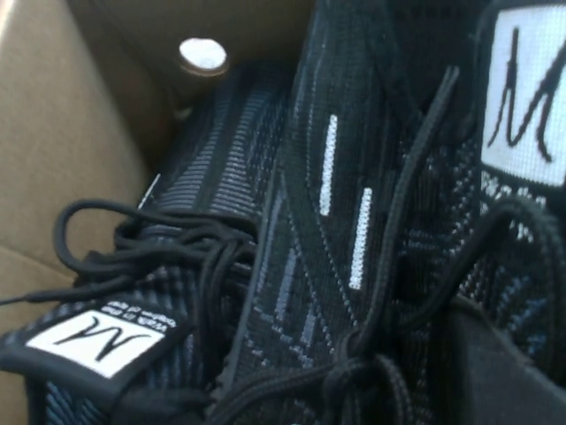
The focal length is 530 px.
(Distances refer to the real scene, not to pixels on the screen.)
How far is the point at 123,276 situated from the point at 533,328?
0.144 meters

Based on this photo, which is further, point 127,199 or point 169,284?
point 127,199

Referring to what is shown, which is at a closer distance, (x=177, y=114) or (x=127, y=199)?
(x=127, y=199)

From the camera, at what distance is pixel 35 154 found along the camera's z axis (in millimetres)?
213

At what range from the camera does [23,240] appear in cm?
20.4

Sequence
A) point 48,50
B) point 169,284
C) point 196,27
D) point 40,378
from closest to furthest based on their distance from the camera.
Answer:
point 40,378 → point 169,284 → point 48,50 → point 196,27

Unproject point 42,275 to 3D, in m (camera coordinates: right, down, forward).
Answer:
(-0.092, 0.020, 0.211)

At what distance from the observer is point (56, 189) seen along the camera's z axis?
0.222 meters

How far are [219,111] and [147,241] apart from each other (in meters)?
0.080

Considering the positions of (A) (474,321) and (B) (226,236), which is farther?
(B) (226,236)

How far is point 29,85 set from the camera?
0.212 metres

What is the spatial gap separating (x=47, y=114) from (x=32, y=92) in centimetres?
1.0

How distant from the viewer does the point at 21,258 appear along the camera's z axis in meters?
0.203

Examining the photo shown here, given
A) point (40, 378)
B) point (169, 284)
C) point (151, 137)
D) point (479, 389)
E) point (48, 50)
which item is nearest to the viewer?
point (479, 389)

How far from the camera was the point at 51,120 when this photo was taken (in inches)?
8.75

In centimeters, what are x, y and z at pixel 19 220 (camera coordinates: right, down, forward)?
(-9.8, -0.1, 20.3)

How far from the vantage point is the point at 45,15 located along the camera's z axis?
22.3cm

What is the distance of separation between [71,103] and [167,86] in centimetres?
7.0

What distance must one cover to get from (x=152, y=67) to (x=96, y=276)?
5.16 inches

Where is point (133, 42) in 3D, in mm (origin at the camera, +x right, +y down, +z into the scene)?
(-72, -90, 267)

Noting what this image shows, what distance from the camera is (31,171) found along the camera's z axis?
210 mm

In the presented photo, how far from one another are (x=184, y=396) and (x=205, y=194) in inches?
3.55

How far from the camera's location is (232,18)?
9.88 inches
